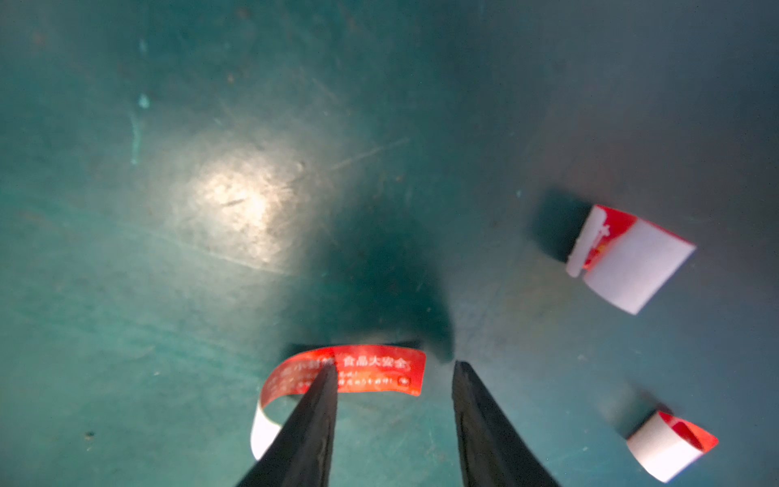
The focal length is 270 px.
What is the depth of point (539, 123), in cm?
7.4
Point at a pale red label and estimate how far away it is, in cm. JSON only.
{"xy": [374, 367], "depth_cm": 9.3}
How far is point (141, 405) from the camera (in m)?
0.094
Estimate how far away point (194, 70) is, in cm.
6.3
